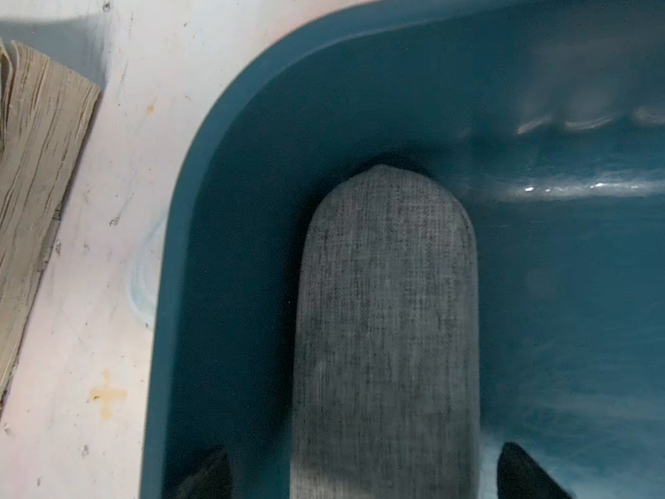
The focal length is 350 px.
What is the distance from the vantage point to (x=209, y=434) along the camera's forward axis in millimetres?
96

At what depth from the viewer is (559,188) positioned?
0.373 feet

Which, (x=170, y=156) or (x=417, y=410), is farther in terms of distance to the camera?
(x=170, y=156)

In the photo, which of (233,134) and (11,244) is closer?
(233,134)

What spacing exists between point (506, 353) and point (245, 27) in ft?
0.611

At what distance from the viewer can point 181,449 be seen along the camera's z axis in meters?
0.088

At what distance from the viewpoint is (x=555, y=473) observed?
10.9cm

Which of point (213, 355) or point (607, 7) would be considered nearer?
point (607, 7)

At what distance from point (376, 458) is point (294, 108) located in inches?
3.79

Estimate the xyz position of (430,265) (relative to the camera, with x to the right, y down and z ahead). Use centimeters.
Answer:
(3.1, 0.5, 10.5)

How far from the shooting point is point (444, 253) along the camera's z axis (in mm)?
106

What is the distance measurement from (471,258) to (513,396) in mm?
49

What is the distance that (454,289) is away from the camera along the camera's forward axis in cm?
10.3

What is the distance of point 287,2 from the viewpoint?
17.3 centimetres

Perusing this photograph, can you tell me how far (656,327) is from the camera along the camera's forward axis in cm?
10.1

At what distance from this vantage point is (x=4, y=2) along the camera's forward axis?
24.9 centimetres

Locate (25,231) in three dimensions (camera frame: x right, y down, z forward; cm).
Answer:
(-15.9, -0.9, 19.8)

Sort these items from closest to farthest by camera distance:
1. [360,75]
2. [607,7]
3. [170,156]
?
[607,7] → [360,75] → [170,156]

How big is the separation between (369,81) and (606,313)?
0.337 ft

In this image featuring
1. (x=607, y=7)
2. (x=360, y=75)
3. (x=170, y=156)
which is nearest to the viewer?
(x=607, y=7)

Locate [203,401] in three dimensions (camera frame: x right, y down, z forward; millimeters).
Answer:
(-33, 37, 94)

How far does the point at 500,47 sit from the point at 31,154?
0.718 ft

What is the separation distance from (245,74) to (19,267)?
0.191 meters
